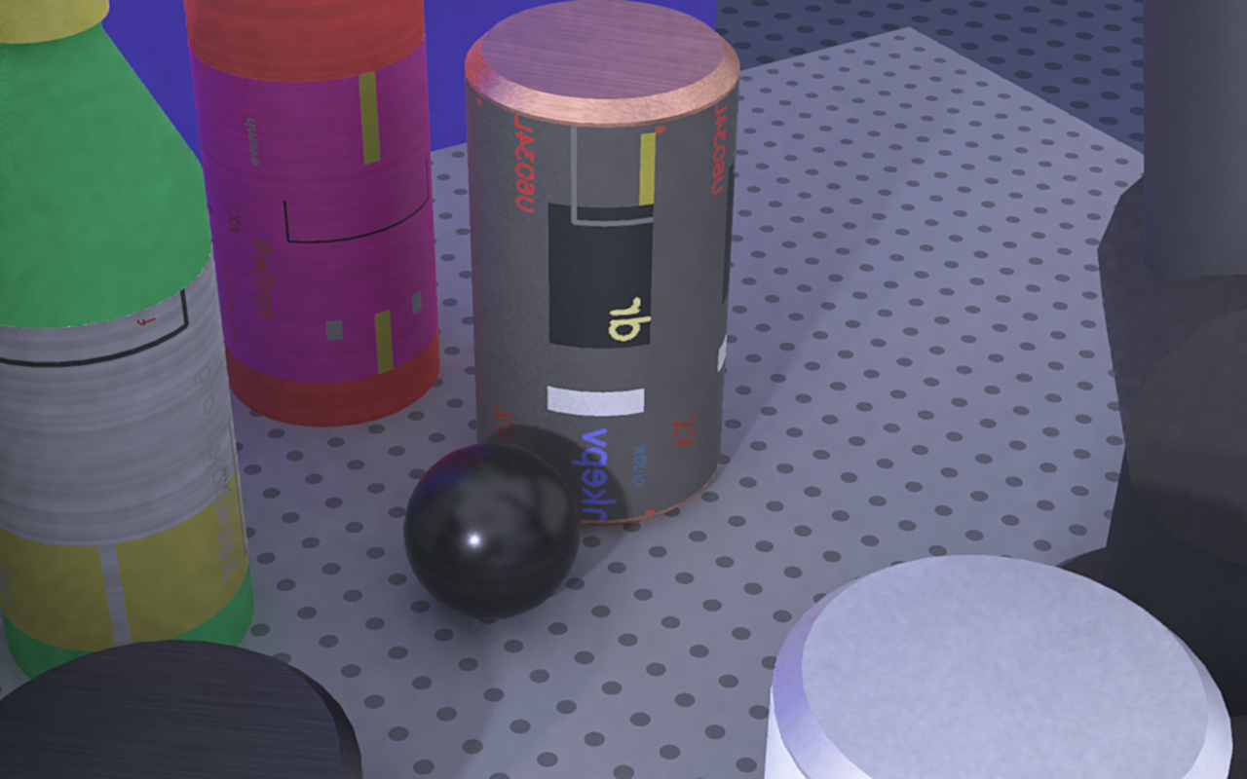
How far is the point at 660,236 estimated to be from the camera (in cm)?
45.9

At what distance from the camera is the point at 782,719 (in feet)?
0.92

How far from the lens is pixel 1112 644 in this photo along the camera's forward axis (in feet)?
0.94

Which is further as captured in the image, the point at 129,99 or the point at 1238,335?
the point at 129,99

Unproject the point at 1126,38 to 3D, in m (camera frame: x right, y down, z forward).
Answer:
(0.669, -0.467, 2.588)

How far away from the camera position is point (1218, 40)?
326 mm

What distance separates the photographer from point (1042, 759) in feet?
0.88

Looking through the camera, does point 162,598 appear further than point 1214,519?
Yes

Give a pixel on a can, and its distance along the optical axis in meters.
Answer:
(603, 246), 0.457 meters

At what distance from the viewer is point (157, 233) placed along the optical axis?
396 millimetres

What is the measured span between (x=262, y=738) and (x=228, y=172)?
6.84 inches

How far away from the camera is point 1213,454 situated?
1.164ft

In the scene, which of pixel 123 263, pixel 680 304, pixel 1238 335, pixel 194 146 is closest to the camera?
pixel 1238 335

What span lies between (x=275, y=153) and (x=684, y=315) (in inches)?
4.49

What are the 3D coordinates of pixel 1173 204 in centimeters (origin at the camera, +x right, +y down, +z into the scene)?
(9.9, -3.3, 35.1)

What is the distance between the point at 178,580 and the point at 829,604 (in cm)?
19.7

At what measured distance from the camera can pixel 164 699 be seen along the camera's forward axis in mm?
401

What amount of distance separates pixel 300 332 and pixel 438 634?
0.334ft
